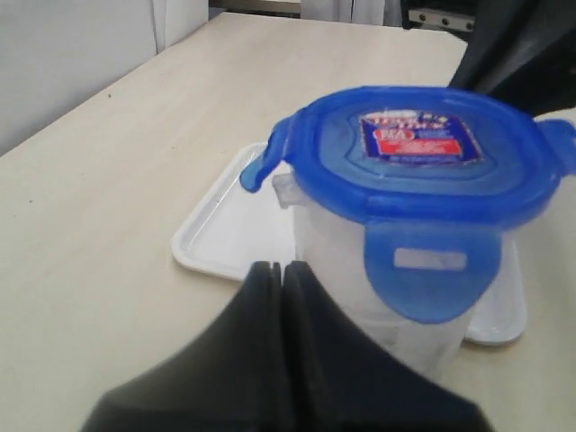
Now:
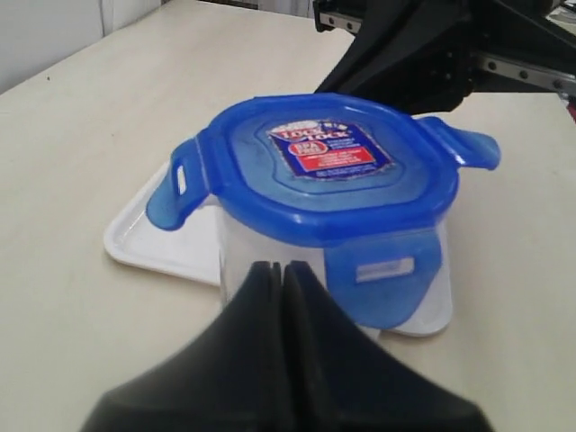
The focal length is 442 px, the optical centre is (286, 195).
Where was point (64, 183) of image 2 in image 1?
[130, 193]
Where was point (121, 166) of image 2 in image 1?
[181, 176]
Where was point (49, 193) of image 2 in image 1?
[117, 203]
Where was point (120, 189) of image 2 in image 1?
[182, 198]
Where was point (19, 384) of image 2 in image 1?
[99, 386]
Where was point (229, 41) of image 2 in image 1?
[277, 52]
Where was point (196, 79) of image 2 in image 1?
[247, 90]
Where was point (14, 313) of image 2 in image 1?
[92, 318]
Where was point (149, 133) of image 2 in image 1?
[206, 144]
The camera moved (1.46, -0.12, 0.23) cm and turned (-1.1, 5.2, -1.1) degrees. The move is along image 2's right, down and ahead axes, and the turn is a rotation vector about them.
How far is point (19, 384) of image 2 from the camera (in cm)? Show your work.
Match in image 1: (99, 386)
Lens distortion: small
Corrected for the turn = (99, 386) rotated by (1.1, -5.2, 1.1) degrees = (48, 380)
Shift in x = 48 - 19 = 29 px
Pixels from centre = 48 - 286 = -238 px
Depth = (focal length · move right - pixels from centre · move ahead) / shift = (442 · 1.46 - (-238) · 0.23) / 29 = (645.32 - (-54.74)) / 29 = 700.06 / 29 = 24.1 cm
